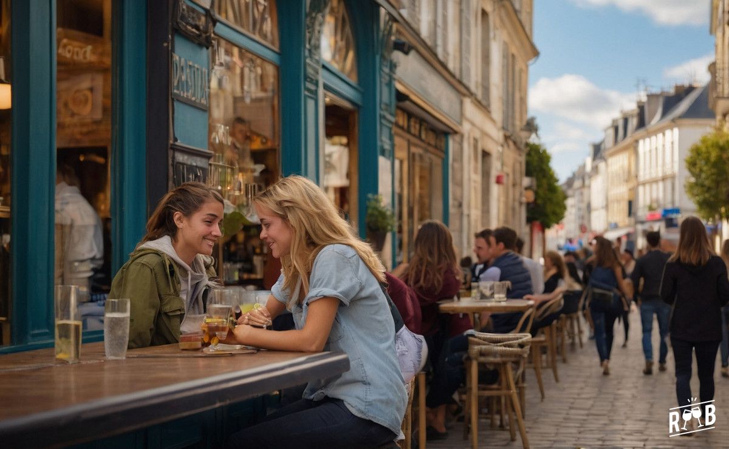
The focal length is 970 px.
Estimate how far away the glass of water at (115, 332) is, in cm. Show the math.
Endpoints: (116, 298), (116, 359)
Physical size ≈ 21.0 cm
Size in the image = 359 - 298 = 61 px
Distance = focal length × physical size / size in the image = 970 × 21.0 / 61 = 333.9 cm
